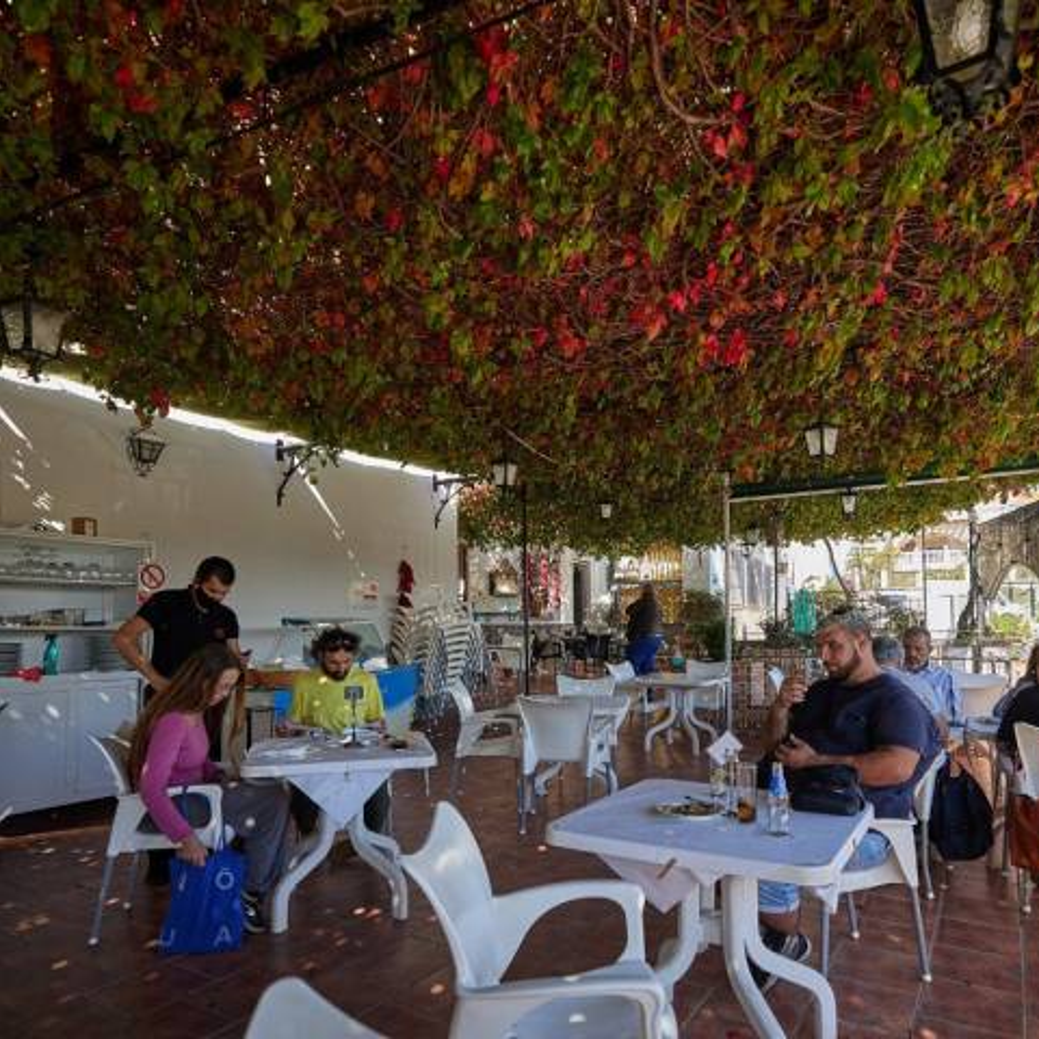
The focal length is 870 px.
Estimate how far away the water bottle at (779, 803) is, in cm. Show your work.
Edges: (777, 761), (779, 835)
Physical size ~ 22.4 cm
Size in pixels = sqrt((779 - 777)**2 + (835 - 761)**2) = 74 px
Distance = focal length * physical size / size in pixels = 870 * 22.4 / 74 = 263.4 cm
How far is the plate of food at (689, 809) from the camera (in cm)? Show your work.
Edges: (655, 805), (725, 816)
Physical size ~ 23.0 cm
Size in pixels = sqrt((725 - 655)**2 + (816 - 805)**2) = 71 px
Distance = focal length * physical size / size in pixels = 870 * 23.0 / 71 = 281.8 cm
